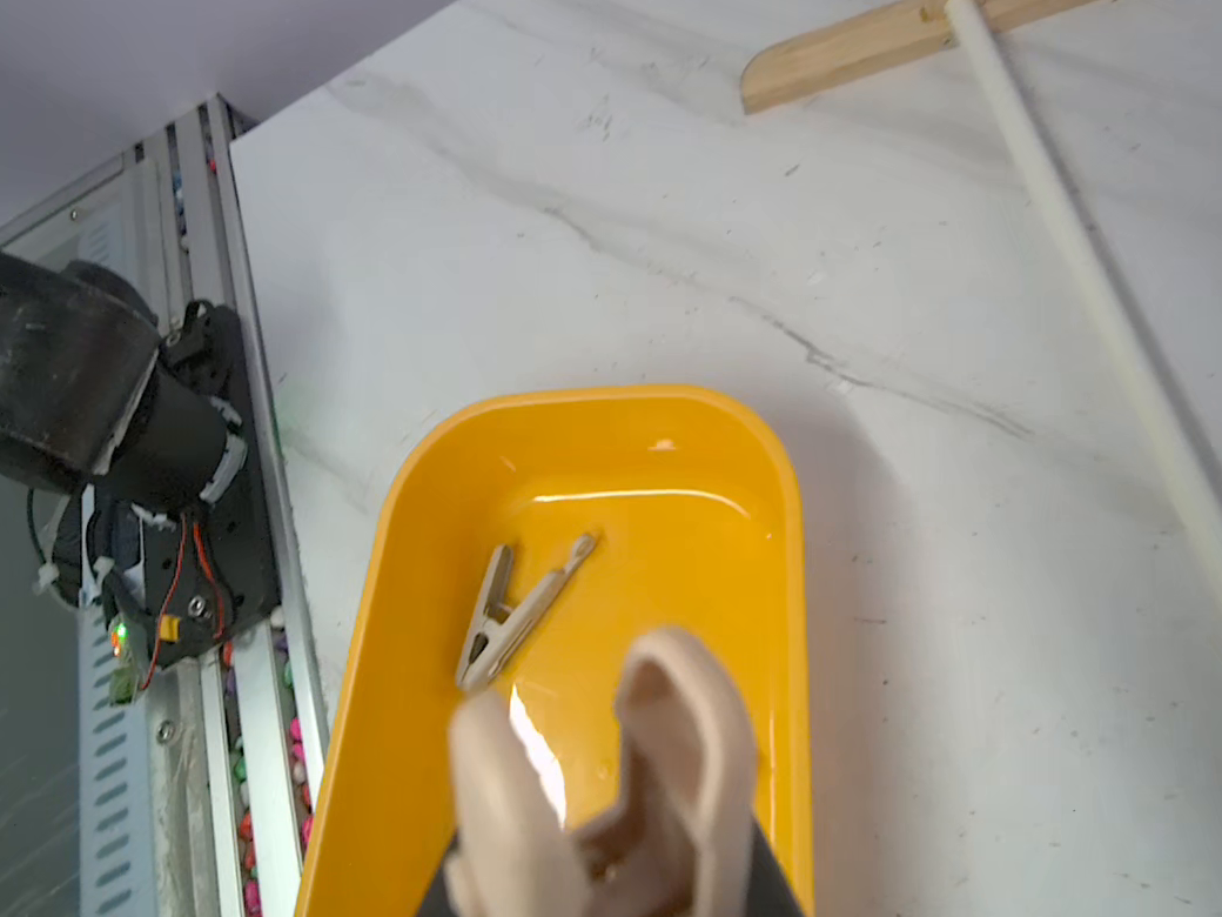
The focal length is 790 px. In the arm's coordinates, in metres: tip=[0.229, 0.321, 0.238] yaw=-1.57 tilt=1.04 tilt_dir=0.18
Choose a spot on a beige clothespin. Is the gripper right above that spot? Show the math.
Beige clothespin: pixel (618, 821)
Going straight down, the gripper lands at: (601, 835)
Offset right in the image ≈ 0.005 m
Offset up in the image ≈ 0.000 m
Image right, in the arm's axes = (cos(yaw), sin(yaw)) = (cos(-1.57), sin(-1.57)) = (0.001, -1.000)
Image up, in the arm's axes = (-sin(yaw), cos(yaw)) = (1.000, 0.001)
Move = offset right × image right + offset up × image up = 0.005 × (0.001, -1.000) + 0.000 × (1.000, 0.001) = (0.000, -0.005) m
Target = tip + move = (0.229, 0.321) + (0.000, -0.005) = (0.229, 0.316) m
Distance to move = √(0.000² + (-0.005)²) = 0.005 m
Lined up (within 0.02 m)? 0.005 < 0.02, so yes
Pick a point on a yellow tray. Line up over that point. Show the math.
Yellow tray: pixel (578, 400)
Going straight down, the gripper lands at: (601, 835)
Offset right in the image ≈ -0.056 m
Offset up in the image ≈ 0.152 m
Image right, in the arm's axes = (cos(yaw), sin(yaw)) = (cos(-1.57), sin(-1.57)) = (0.001, -1.000)
Image up, in the arm's axes = (-sin(yaw), cos(yaw)) = (1.000, 0.001)
Move = offset right × image right + offset up × image up = -0.056 × (0.001, -1.000) + 0.152 × (1.000, 0.001) = (0.152, 0.056) m
Target = tip + move = (0.229, 0.321) + (0.152, 0.056) = (0.381, 0.377) m
Distance to move = √(0.152² + 0.056²) = 0.162 m
Lined up to begin with (within 0.02 m)? 0.162 ≥ 0.02, so no
